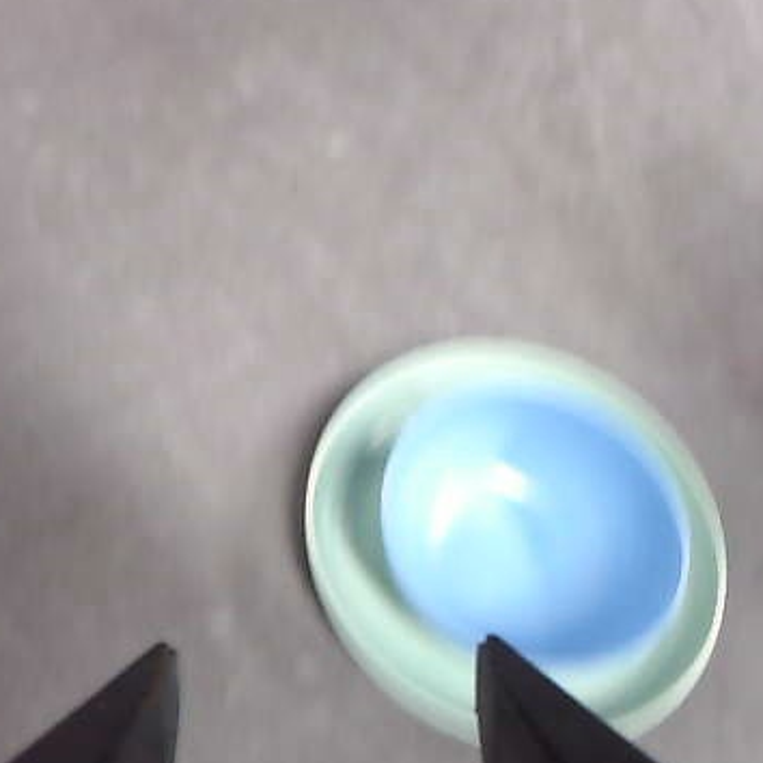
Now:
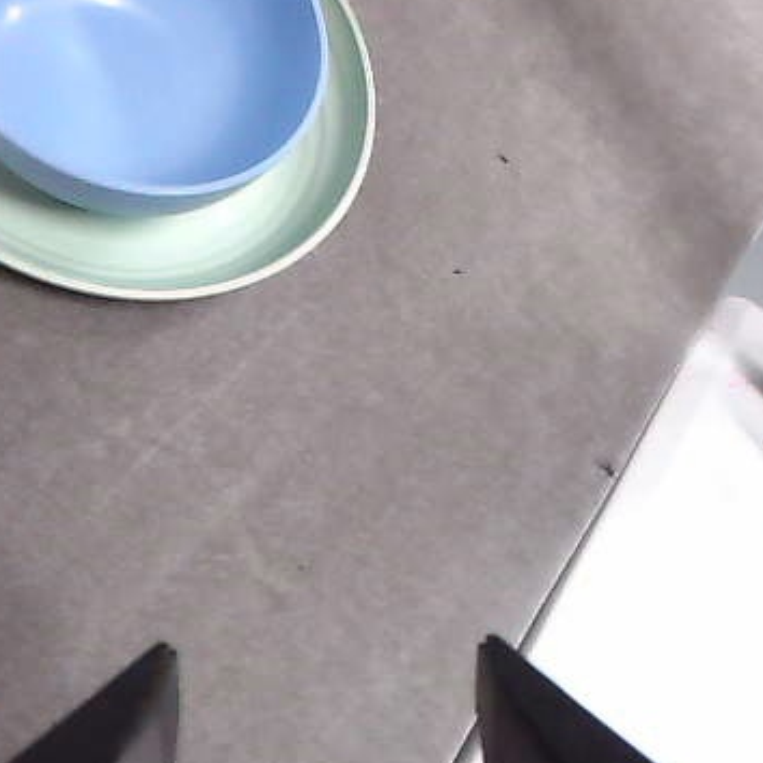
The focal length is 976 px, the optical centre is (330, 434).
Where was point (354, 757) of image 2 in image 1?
out of view
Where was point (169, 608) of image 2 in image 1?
out of view
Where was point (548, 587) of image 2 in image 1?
out of view
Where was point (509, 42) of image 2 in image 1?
out of view
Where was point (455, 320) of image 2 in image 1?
out of view
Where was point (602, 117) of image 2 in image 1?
out of view
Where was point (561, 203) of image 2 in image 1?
out of view
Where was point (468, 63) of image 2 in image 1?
out of view
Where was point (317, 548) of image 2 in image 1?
out of view
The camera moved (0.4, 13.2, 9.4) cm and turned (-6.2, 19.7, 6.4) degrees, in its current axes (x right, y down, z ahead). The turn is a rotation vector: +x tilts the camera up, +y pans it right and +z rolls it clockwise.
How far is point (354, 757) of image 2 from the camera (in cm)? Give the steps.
Match in image 1: out of view, so can't triangulate
Depth ≈ 31.8 cm
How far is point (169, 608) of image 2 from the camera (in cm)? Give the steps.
Match in image 1: out of view, so can't triangulate
Depth ≈ 31.3 cm
